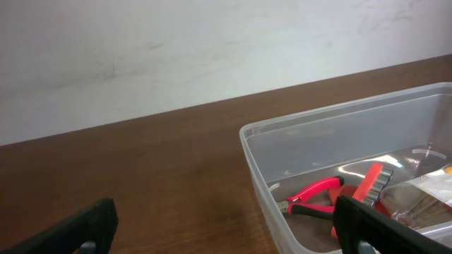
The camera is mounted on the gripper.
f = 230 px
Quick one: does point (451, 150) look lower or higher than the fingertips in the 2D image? In the 2D image, point (451, 150) appears higher than the fingertips.
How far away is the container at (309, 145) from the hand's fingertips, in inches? I estimate 10.0 in.
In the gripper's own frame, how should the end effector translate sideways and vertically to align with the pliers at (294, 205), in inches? Move the gripper 3.2 in right and 5.2 in down.
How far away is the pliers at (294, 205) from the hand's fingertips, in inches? I estimate 8.0 in.
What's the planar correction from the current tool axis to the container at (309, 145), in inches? Move 4.6 in right and 3.6 in down.
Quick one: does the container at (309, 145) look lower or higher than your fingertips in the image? In the image, the container at (309, 145) appears higher than the fingertips.
